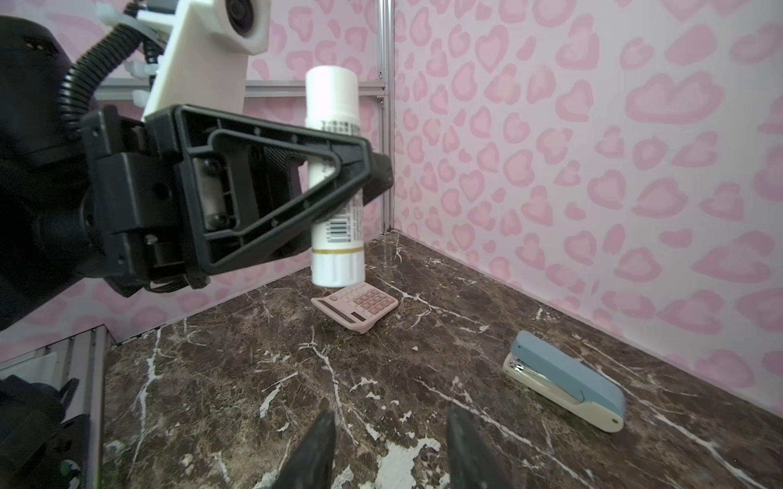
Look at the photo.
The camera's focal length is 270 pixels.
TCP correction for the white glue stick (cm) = 2.3 to the left, 9.3 up
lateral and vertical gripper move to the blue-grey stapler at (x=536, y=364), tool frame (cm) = 21.8 to the right, 23.7 down
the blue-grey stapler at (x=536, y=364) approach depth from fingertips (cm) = 22.0
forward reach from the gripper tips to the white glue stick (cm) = 7.2
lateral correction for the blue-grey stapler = right
